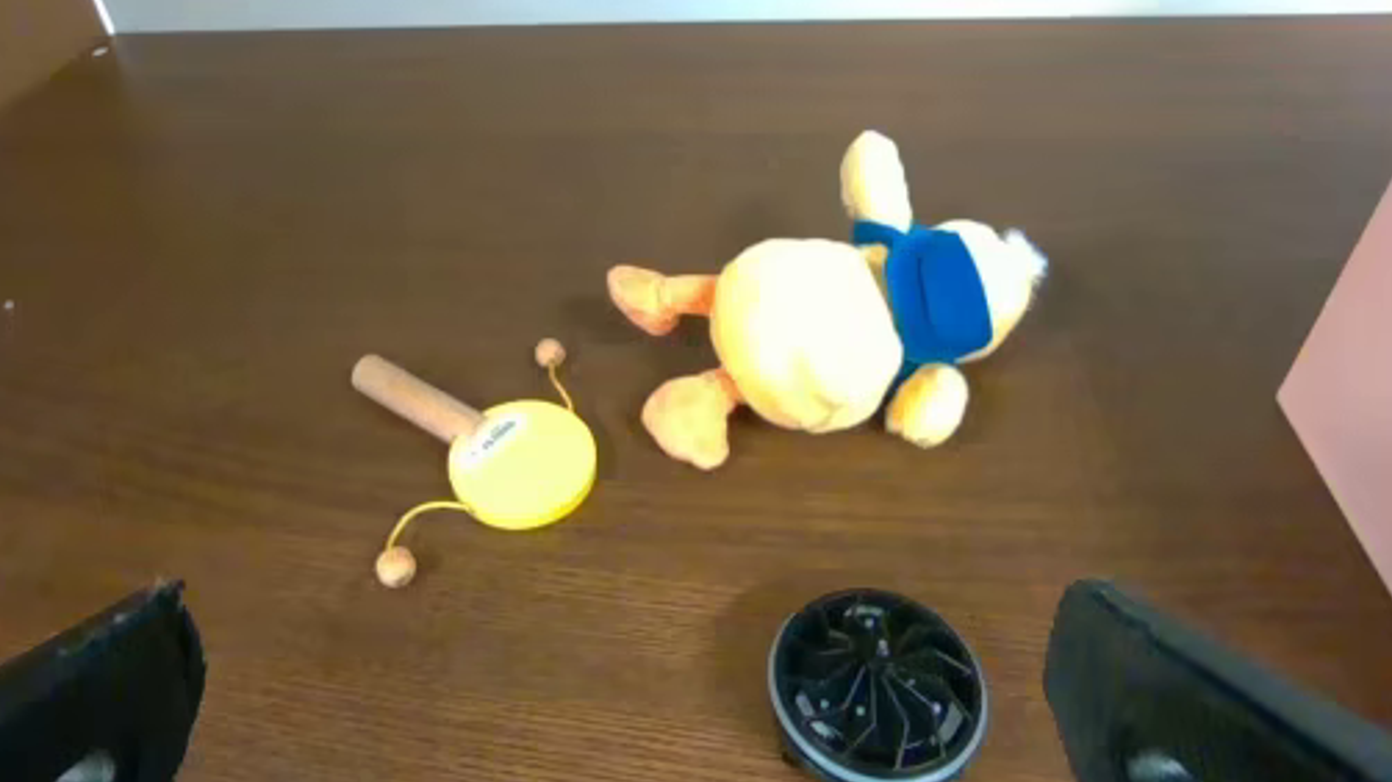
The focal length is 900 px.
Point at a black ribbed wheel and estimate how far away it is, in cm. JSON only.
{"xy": [877, 678], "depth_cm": 21.9}
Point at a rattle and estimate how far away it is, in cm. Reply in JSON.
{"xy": [525, 442], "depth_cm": 30.9}
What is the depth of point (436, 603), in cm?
27.7
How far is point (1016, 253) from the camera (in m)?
0.33
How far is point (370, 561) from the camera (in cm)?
29.1
